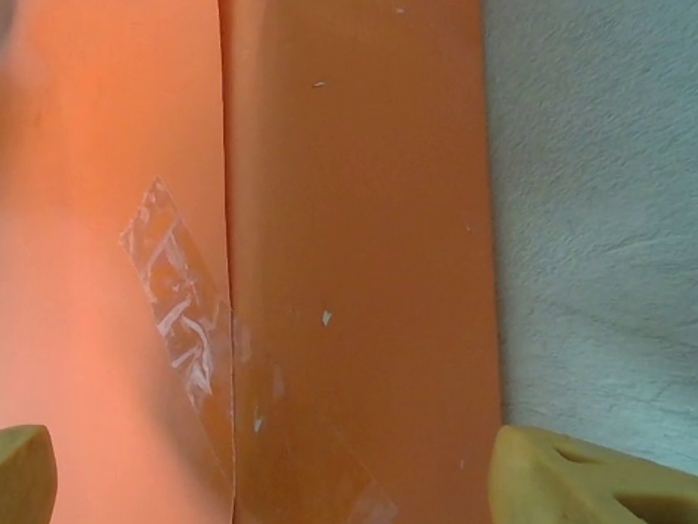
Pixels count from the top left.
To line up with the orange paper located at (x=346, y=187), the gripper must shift right.
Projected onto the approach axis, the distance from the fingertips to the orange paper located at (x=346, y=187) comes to 1 in.
